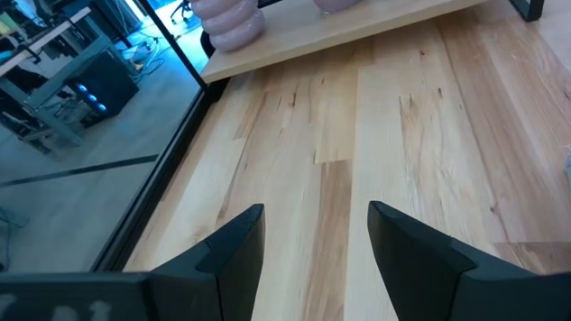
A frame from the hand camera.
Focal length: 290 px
> Range to pixel (39,169)? Round it. Reply in plain English.
Approximately 9 ft.
> How far off is pixel (39,169) from pixel (235,182)? Round it. Reply in plain English.
Around 11 ft.
> If I'm looking through this camera, how far away is pixel (235,182)? Round it. Reply in plain English.
1 ft from the camera.
> For pixel (101,227) and pixel (23,194), whose distance to the camera is larger? Reply in plain English.
Pixel (23,194) is the more distant one.
> I'd like the distance from the camera to pixel (113,59). Round it. Reply in plain English.
Pixel (113,59) sits about 10 ft away.
